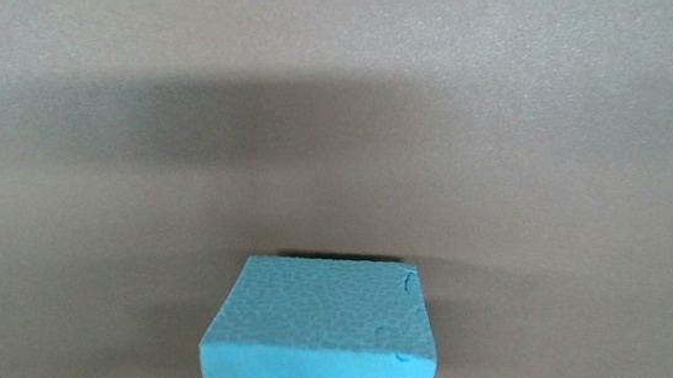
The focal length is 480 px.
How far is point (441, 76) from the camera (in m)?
0.16
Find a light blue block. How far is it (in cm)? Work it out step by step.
Location: (320, 357)
Edge pixels: (202, 370), (434, 370)
Size in pixels = 434 - 202 = 232 px
Physical size ≈ 5.7 cm
Depth = focal length × physical size / size in pixels = 480 × 5.7 / 232 = 11.8 cm
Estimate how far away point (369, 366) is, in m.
0.12
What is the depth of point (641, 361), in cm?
18.5
